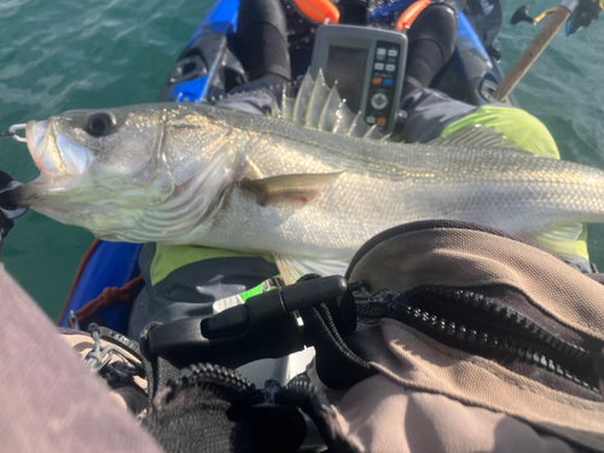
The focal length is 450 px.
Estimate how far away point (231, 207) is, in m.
0.360
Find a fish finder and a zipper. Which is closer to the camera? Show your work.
Fish finder: pixel (364, 69), depth ≈ 51.3 cm
Zipper: pixel (483, 330), depth ≈ 19.3 cm
Depths: 19.3 < 51.3
Answer: zipper
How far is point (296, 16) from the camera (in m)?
0.696
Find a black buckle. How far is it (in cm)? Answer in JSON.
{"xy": [253, 326], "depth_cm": 22.7}
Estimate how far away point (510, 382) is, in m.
0.182
